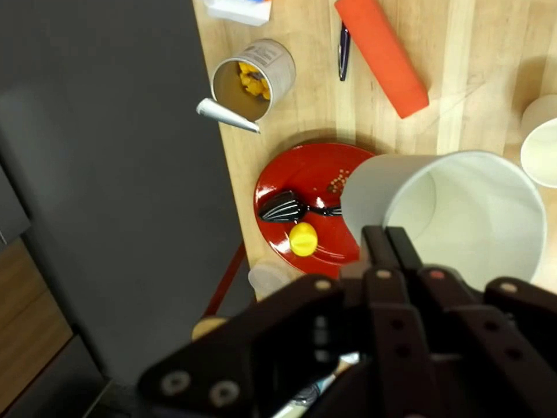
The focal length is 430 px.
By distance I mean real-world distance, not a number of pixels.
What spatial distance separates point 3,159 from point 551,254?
107.77 inches

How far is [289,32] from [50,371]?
369.9 centimetres

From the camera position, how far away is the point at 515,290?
0.369ft

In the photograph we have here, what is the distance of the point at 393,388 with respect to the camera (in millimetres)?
73

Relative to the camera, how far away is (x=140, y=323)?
3.106 meters

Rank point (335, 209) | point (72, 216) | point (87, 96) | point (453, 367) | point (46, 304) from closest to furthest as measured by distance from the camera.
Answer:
1. point (453, 367)
2. point (335, 209)
3. point (87, 96)
4. point (72, 216)
5. point (46, 304)

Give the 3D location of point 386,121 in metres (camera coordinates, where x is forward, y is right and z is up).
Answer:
(0.535, 0.138, 0.112)

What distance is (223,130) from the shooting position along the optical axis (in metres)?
0.632

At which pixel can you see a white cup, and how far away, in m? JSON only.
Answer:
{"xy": [478, 215], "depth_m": 0.213}

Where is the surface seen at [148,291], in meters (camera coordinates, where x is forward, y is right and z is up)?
(2.824, -0.837, -0.535)

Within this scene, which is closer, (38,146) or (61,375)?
(38,146)

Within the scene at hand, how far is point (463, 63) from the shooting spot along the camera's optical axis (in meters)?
0.464

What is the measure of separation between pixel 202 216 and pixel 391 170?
2.094m

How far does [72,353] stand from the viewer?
11.849 feet

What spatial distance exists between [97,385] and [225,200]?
285.7 centimetres

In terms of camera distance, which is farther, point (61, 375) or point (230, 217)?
point (61, 375)

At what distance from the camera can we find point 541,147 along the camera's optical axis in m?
0.460

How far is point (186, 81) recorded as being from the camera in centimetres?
181.7
